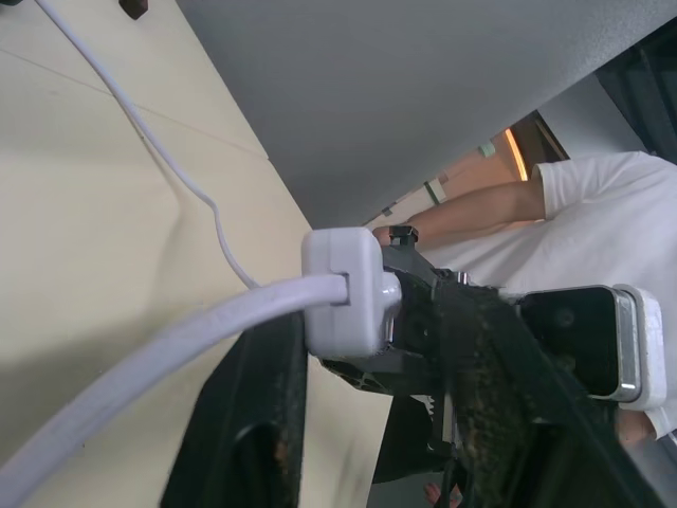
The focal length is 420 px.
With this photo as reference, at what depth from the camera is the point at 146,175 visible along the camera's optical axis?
1.028 ft

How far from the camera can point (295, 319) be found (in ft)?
0.26

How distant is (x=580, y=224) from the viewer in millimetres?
759

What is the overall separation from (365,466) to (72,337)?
290 mm

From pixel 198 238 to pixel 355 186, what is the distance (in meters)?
0.58

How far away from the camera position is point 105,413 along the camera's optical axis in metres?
0.06

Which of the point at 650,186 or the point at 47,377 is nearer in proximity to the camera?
the point at 47,377

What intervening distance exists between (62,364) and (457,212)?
760mm

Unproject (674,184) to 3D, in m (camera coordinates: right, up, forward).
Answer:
(0.618, 0.131, 0.757)

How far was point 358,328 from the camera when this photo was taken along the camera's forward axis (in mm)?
80

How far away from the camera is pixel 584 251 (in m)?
0.73

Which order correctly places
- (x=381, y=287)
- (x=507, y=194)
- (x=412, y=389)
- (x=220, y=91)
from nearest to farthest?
(x=381, y=287) → (x=412, y=389) → (x=220, y=91) → (x=507, y=194)

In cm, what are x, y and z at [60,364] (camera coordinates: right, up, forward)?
(-11.7, -4.6, 17.4)

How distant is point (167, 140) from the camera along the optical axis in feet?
1.20

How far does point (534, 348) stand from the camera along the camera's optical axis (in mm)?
74

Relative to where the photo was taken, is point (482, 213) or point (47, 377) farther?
point (482, 213)

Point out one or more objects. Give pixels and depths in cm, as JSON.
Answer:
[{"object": "white shirt", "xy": [592, 221], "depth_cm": 75.3}]

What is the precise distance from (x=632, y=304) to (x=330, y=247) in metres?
0.13
